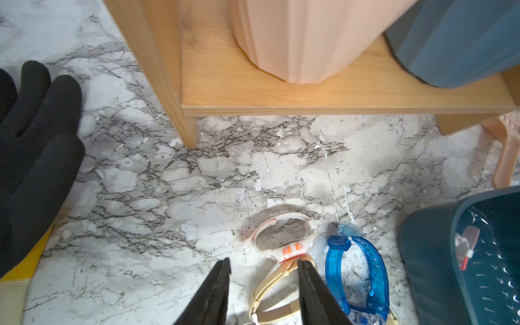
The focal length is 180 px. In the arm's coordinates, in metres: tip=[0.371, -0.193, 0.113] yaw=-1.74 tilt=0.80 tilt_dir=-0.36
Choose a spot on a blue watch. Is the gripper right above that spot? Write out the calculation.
Blue watch: at (372, 313)
Spot straight below the gripper: (244, 248)
Offset right in the image ~ 0.121 m
Offset up in the image ~ -0.053 m
Image right, in the arm's axes = (cos(yaw), sin(yaw)) = (cos(-1.74), sin(-1.74)) = (-0.168, -0.986)
Image up, in the arm's axes = (-sin(yaw), cos(yaw)) = (0.986, -0.168)
Move = offset right * image right + offset up * image up = 0.121 * (-0.168, -0.986) + (-0.053) * (0.986, -0.168) = (-0.073, -0.110) m
Goal = tip + move = (0.371, -0.193) + (-0.073, -0.110) = (0.298, -0.303) m
Distance to move = sqrt((-0.073)**2 + (-0.110)**2) = 0.132 m
Lined up (within 0.02 m)? 0.132 >= 0.02, so no
